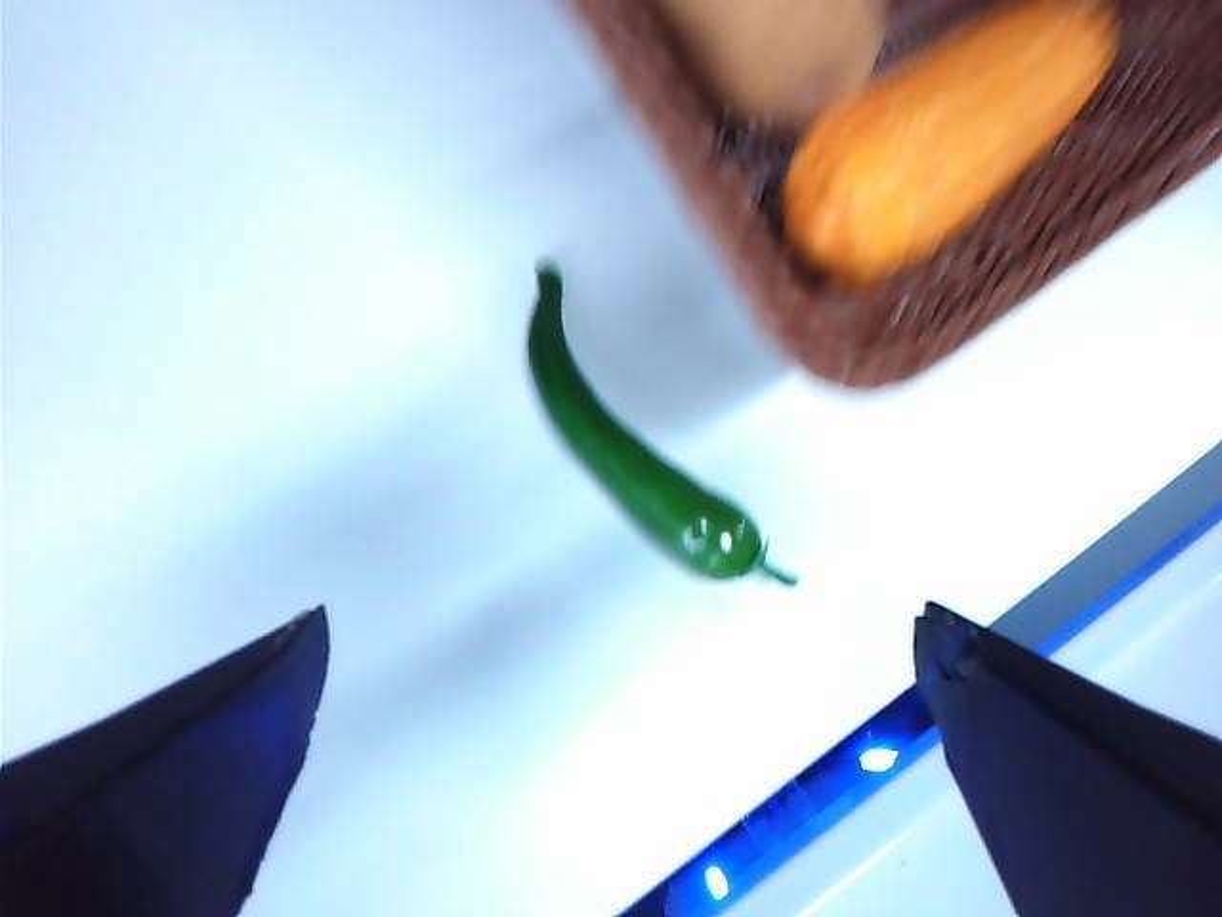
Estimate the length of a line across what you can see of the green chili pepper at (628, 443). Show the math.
True size ≈ 14.0 cm
Opposite edges: (531, 318), (733, 578)
Size in pixels = √((733 − 531)² + (578 − 318)²) = 329 px
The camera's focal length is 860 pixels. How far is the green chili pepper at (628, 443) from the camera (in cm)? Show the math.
Distance = focal length × true size / size in pixels = 860 × 14.0 / 329 = 36.6 cm
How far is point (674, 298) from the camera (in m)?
0.389
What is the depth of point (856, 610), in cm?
36.0
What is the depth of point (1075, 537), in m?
0.372
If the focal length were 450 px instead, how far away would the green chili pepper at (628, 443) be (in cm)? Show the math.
Distance = focal length × true size / size in pixels = 450 × 14.0 / 329 = 19.1 cm
